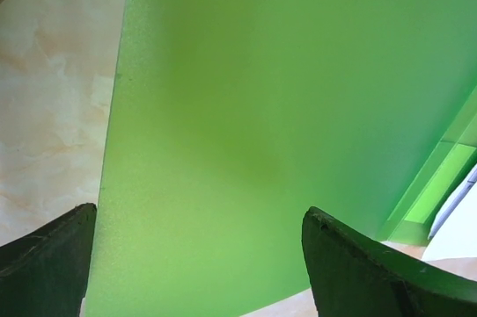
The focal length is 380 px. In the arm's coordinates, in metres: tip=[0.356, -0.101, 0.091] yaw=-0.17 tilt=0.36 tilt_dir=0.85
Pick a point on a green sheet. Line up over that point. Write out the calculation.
Green sheet: at (305, 62)
Going straight down, the gripper lands at: (170, 132)
Gap right in the picture ≈ 0.054 m
Gap up in the picture ≈ 0.049 m
Picture right, in the arm's axes = (cos(yaw), sin(yaw)) = (cos(-0.17), sin(-0.17)) = (0.986, -0.169)
Picture up, in the arm's axes = (-sin(yaw), cos(yaw)) = (0.169, 0.986)
Move = gap right × picture right + gap up × picture up = 0.054 × (0.986, -0.169) + 0.049 × (0.169, 0.986) = (0.062, 0.039) m
Target = tip + move = (0.356, -0.101) + (0.062, 0.039) = (0.418, -0.062) m
Distance to move = √(0.062² + 0.039²) = 0.073 m
Already lined up (within 0.02 m)? 0.073 ≥ 0.02, so no
